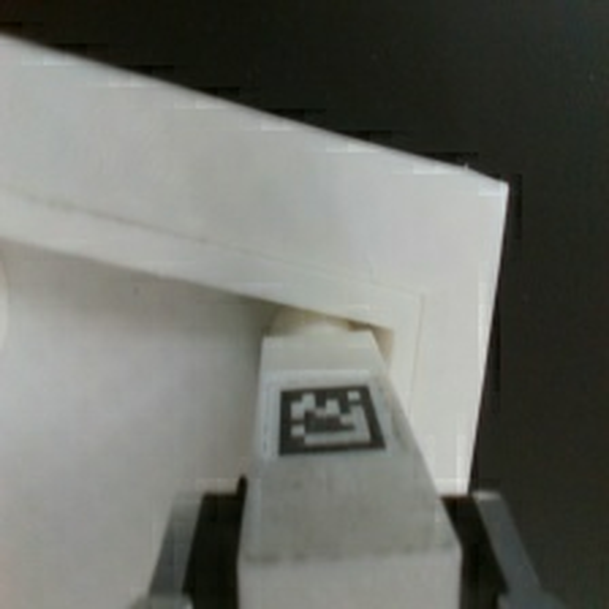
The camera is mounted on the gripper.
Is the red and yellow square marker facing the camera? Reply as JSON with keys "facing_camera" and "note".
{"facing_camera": true, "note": "The square marker is black and white, not red and yellow."}
Can you tell how far the surface at (66, 91) is from the camera in centimetres? Number only.
10.7
Give me the range from the camera to the tabletop seen at (401, 77). Report lengths in centimetres. Number only.
13.8
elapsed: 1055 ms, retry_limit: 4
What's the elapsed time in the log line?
The elapsed time is 1055 ms.
Could you estimate how far the leg seen at (335, 463) is from the camera in centimetres? Number only.
7.4
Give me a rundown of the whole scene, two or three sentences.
A white block-like part with a black and white square marker on it sits between the gripper's jaws at the bottom of the view. Its far end is at the inside corner of a white panel with a raised rim. The background beyond the panel is dark, and the image is a bit blurry.
Which is farther out, the surface at (439, 314) or the surface at (471, 101)?
surface at (471, 101)
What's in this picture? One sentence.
A wrist-camera view of a white part with a square marker between gripper jaws, at the corner of a rimmed white panel against a dark background.
